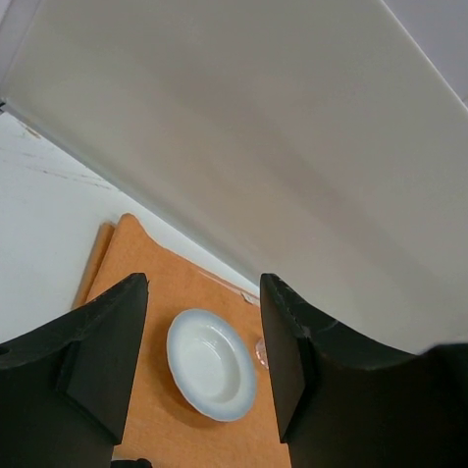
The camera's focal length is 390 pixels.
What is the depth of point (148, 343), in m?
0.572
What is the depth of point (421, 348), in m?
1.030
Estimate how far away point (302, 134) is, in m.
0.696
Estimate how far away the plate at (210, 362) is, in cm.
57.7
